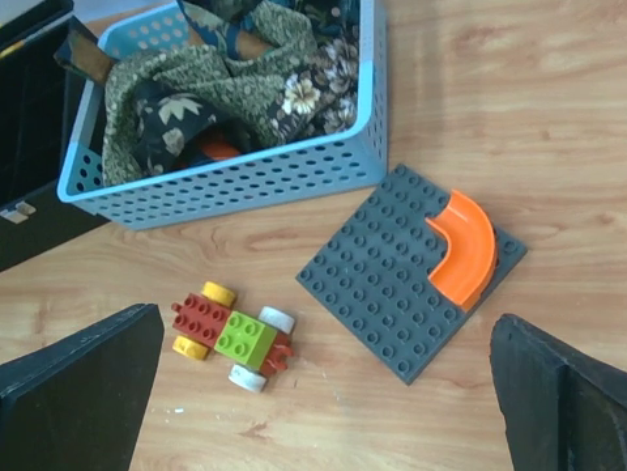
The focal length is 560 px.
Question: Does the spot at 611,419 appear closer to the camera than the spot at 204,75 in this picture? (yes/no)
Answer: yes

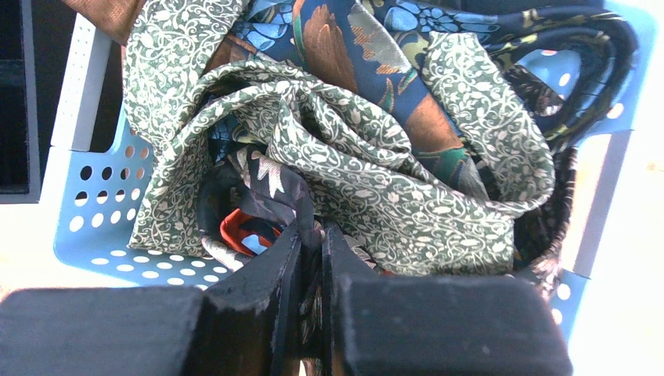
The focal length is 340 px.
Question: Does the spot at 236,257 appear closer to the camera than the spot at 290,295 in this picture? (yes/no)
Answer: no

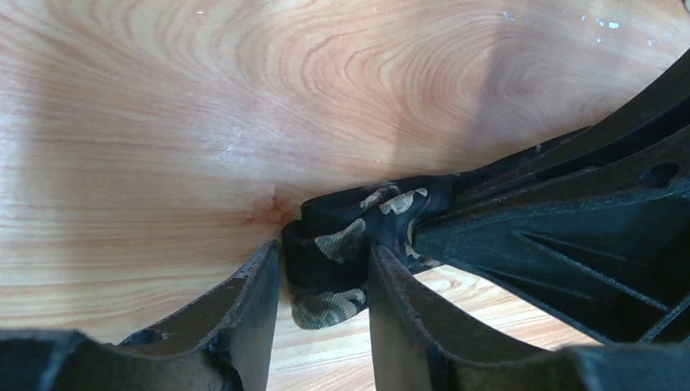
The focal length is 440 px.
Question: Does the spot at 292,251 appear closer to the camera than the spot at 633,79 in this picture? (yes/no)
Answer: yes

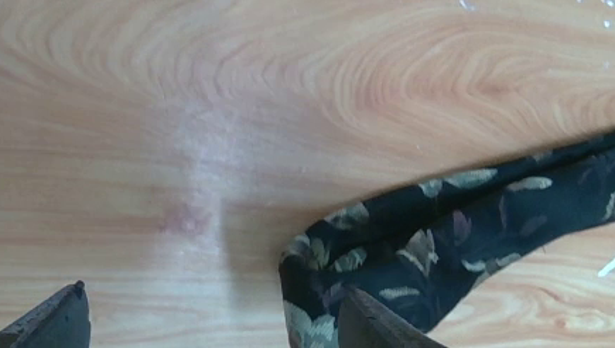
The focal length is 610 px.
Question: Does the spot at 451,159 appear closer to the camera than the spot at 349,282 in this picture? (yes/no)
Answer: no

